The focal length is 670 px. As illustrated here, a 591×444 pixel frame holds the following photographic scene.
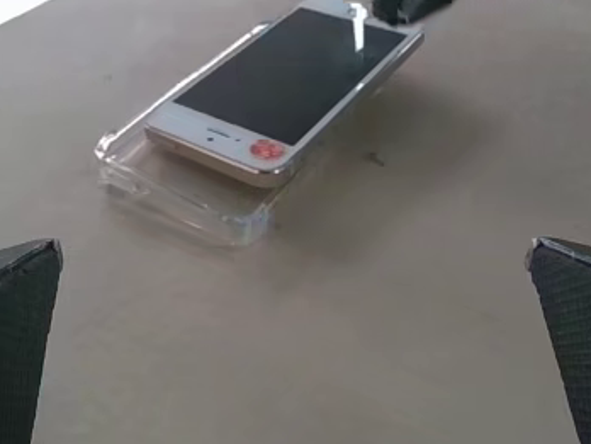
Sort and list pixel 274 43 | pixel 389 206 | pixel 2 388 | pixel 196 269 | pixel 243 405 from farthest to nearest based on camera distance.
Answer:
1. pixel 274 43
2. pixel 389 206
3. pixel 196 269
4. pixel 243 405
5. pixel 2 388

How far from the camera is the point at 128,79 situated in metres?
0.253

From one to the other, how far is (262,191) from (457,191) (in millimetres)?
67

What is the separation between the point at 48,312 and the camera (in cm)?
9.5

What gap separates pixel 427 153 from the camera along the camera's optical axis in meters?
0.247

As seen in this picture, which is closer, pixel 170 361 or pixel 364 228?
pixel 170 361

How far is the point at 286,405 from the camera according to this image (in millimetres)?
160

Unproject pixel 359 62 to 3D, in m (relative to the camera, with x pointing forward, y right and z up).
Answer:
(0.258, 0.024, 0.061)

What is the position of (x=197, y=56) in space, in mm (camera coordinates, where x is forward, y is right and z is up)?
(272, -40, 68)

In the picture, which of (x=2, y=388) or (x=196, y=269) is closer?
(x=2, y=388)

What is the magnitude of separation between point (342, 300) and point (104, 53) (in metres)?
0.146

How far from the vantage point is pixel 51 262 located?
0.311ft

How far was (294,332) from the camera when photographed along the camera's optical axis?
17.8 cm

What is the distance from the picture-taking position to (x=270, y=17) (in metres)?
0.302

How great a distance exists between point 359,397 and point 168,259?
0.216 feet

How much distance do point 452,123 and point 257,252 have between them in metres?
0.106

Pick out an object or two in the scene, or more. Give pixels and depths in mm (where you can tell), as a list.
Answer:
- white smartphone (277, 84): 244 mm
- clear plastic phone case (184, 191)

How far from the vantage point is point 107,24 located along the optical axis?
278 millimetres
